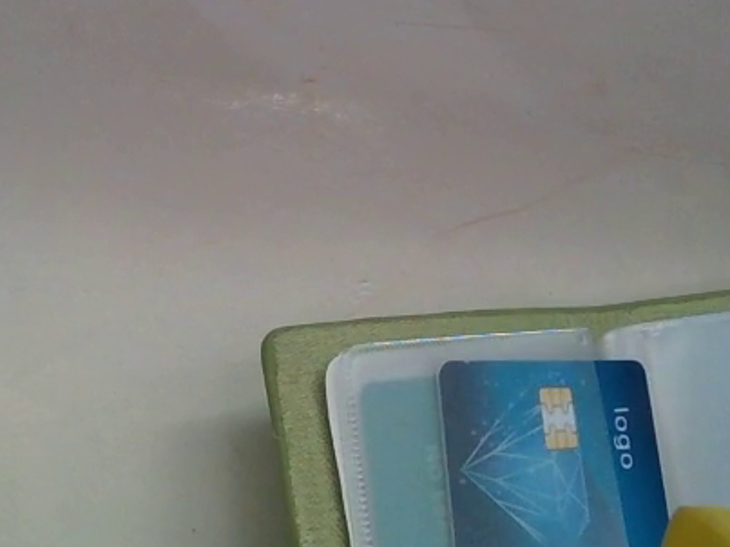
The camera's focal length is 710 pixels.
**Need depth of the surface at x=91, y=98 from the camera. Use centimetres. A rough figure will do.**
Somewhere near 14 cm.

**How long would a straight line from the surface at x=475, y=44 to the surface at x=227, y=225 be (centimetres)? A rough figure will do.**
Approximately 7 cm.

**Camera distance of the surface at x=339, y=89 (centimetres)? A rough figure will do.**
It's 16 cm away.

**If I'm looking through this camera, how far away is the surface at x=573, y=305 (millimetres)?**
Its depth is about 161 mm.

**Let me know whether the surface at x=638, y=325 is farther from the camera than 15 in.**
No

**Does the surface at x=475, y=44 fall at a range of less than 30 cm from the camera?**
Yes

